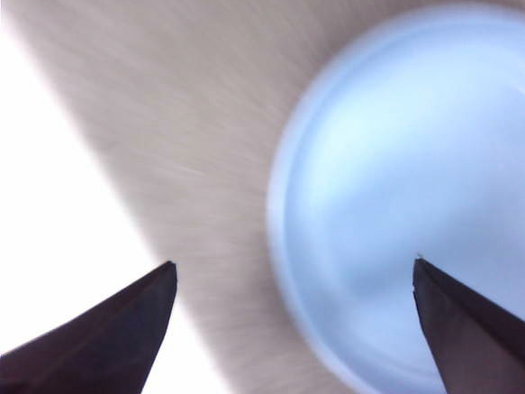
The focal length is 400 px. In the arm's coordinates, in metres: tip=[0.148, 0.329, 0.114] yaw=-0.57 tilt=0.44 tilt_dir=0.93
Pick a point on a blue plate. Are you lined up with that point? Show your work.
Blue plate: at (427, 146)
Going straight down, the gripper lands at: (291, 248)
Error right in the image ≈ 0.070 m
Error up in the image ≈ 0.052 m
Image right, in the arm's axes = (cos(yaw), sin(yaw)) = (cos(-0.57), sin(-0.57)) = (0.842, -0.540)
Image up, in the arm's axes = (-sin(yaw), cos(yaw)) = (0.540, 0.842)
Move = error right * image right + error up * image up = 0.070 * (0.842, -0.540) + 0.052 * (0.540, 0.842) = (0.087, 0.006) m
New position = tip + move = (0.148, 0.329) + (0.087, 0.006) = (0.235, 0.335) m
Distance to move = sqrt(0.087^2 + 0.006^2) = 0.087 m
Lined up (within 0.02 m)? 0.087 >= 0.02, so no
